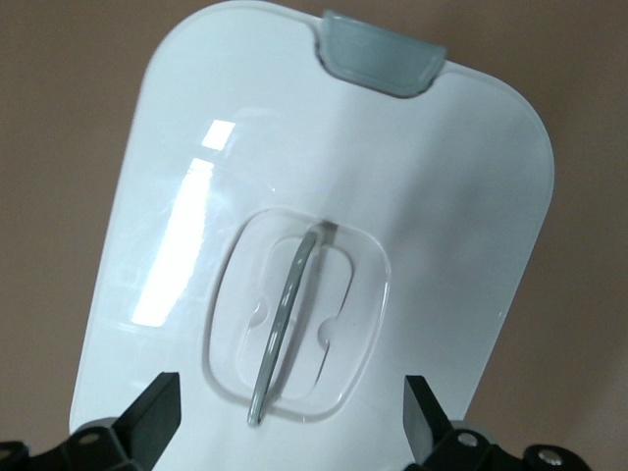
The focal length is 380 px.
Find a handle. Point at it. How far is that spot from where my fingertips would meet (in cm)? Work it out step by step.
Where the fingertips would meet: pixel (293, 383), depth ≈ 16.4 cm
Handle: pixel (292, 282), depth ≈ 23.2 cm
Forward = object depth - fingertip depth = 23.2 - 16.4 = 6.8 cm
Right of the fingertips ≈ -0.4 cm
Down from the fingertips ≈ -3.6 cm
Straight-line distance = √(forward² + right² + down²) = √(6.8² + (-0.4)² + (-3.6)²) = 7.7 cm
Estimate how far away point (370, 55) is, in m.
0.212
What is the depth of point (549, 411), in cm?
34.9
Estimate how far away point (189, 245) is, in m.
0.235
